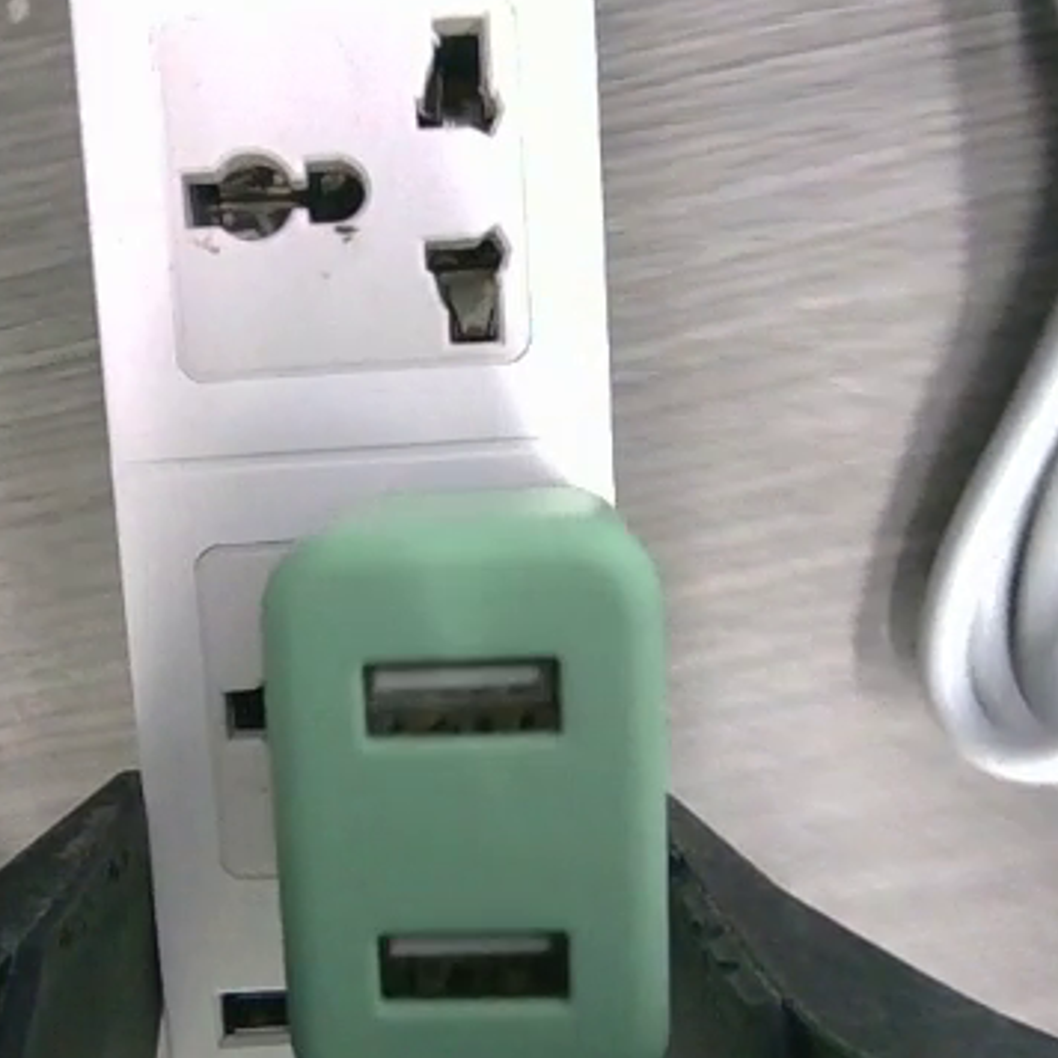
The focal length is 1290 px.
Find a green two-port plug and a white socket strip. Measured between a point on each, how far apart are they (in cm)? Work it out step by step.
Green two-port plug: at (468, 610), depth ≈ 8.2 cm
White socket strip: at (334, 87), depth ≈ 11.4 cm
Gap in the image plane ≈ 4.9 cm
Depth gap = 11.4 - 8.2 = 3.2 cm
Straight-line distance = sqrt(gap in the image plane^2 + depth gap^2) = sqrt(4.9^2 + 3.2^2) = 5.9 cm
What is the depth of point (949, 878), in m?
0.20
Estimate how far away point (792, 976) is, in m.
0.09
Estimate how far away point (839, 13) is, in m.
0.16
